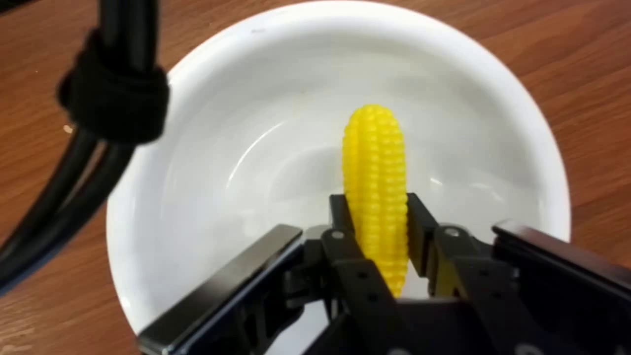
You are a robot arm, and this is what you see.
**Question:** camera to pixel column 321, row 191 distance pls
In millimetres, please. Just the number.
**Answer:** 229

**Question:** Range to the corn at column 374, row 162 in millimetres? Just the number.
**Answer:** 153

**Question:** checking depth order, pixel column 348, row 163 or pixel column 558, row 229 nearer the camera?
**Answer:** pixel column 348, row 163

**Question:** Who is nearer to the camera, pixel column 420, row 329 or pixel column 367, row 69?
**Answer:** pixel column 420, row 329

